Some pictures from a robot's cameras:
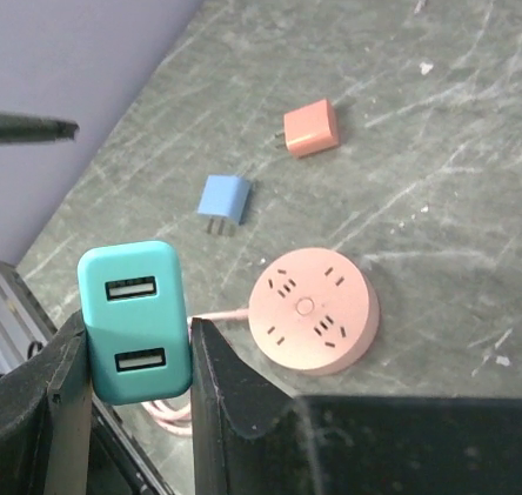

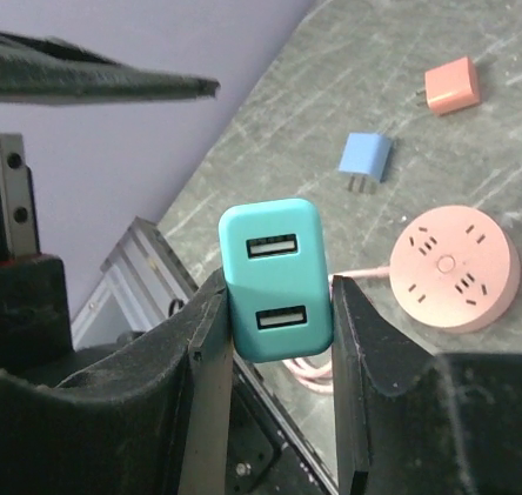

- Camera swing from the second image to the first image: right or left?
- right
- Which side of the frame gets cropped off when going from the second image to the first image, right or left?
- left
